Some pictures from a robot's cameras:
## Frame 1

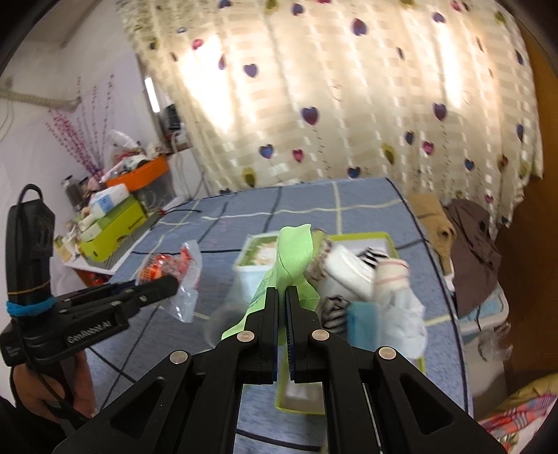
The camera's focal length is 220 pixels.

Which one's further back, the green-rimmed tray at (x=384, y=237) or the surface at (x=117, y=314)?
green-rimmed tray at (x=384, y=237)
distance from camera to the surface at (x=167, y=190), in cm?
87.1
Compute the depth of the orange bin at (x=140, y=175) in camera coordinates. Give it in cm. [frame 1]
67.7
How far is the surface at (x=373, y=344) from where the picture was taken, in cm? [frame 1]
18.6
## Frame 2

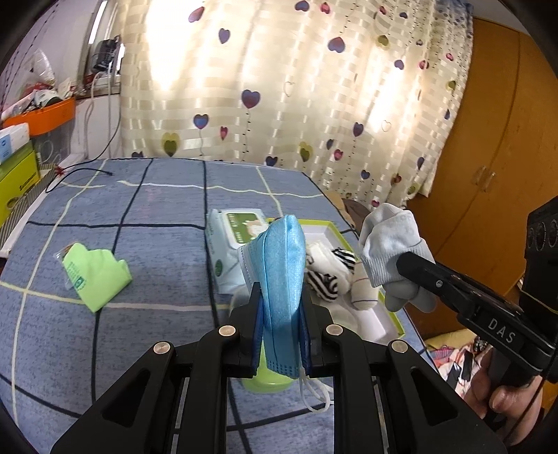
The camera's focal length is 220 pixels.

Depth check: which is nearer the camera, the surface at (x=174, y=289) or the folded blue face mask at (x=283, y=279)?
folded blue face mask at (x=283, y=279)
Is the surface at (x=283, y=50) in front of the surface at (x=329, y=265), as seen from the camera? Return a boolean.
False
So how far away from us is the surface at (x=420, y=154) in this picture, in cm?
77.2
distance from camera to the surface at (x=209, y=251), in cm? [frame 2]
33.5
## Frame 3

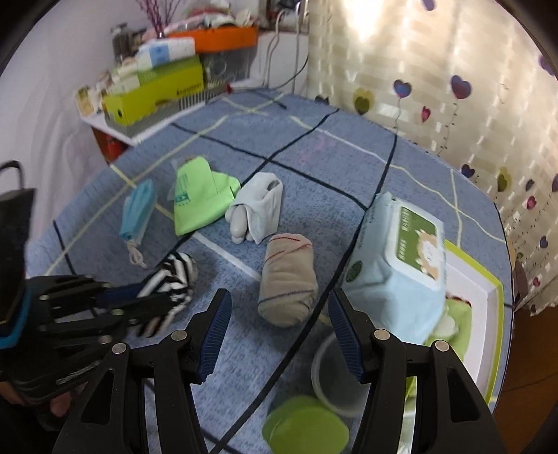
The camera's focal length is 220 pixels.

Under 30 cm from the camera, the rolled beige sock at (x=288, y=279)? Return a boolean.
True
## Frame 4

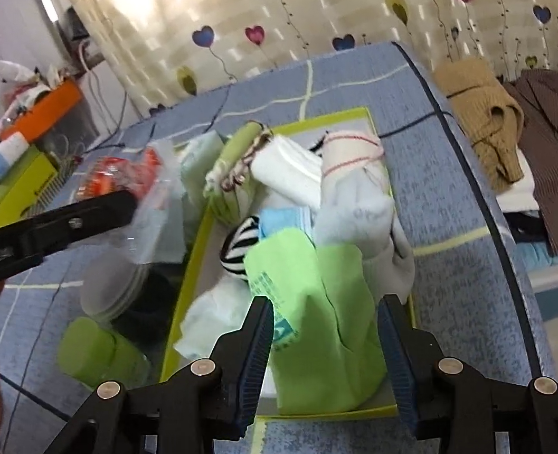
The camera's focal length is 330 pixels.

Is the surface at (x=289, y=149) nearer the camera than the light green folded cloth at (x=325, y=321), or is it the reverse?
light green folded cloth at (x=325, y=321)
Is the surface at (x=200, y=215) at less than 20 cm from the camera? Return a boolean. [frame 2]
False
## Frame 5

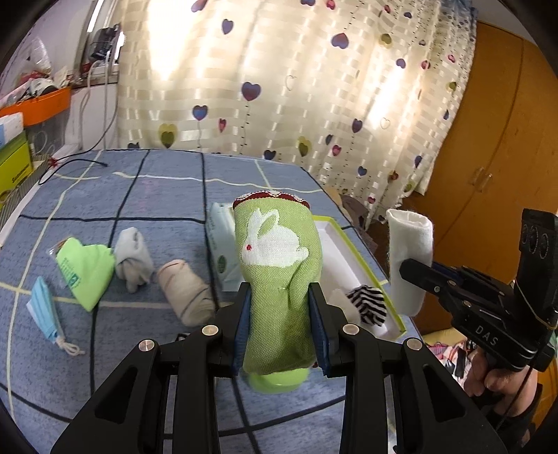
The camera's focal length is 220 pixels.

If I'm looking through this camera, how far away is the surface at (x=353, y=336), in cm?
7.3
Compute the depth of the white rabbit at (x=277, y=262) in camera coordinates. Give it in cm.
11.6
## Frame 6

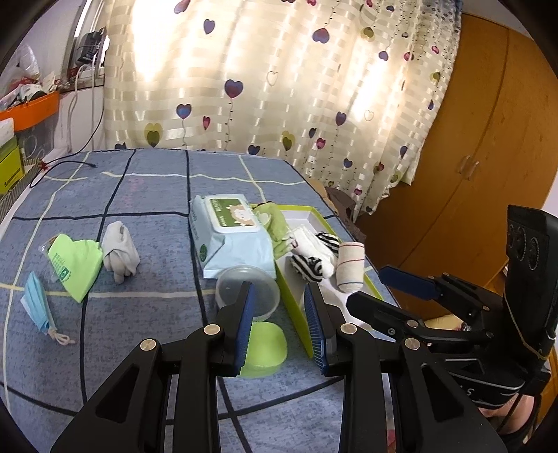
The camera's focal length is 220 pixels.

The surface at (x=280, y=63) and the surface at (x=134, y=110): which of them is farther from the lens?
surface at (x=280, y=63)
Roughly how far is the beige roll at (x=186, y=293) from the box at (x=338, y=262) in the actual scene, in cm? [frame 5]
28.7
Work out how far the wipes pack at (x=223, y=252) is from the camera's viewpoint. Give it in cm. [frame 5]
27.7
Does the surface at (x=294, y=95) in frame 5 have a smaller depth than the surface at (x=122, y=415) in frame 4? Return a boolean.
False
